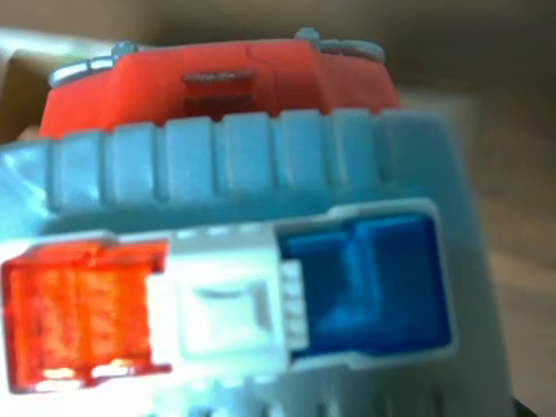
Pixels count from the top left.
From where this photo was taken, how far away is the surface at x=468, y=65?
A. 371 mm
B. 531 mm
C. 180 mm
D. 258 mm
D. 258 mm
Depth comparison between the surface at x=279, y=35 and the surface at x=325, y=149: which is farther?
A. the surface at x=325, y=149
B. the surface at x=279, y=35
B. the surface at x=279, y=35
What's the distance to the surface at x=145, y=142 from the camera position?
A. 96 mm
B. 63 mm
B. 63 mm
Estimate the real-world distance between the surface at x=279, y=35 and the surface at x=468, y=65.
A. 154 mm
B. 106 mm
B. 106 mm
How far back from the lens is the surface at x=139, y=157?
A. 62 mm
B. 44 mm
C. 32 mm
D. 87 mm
A. 62 mm
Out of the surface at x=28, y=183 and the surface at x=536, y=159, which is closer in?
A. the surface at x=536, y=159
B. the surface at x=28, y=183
B. the surface at x=28, y=183
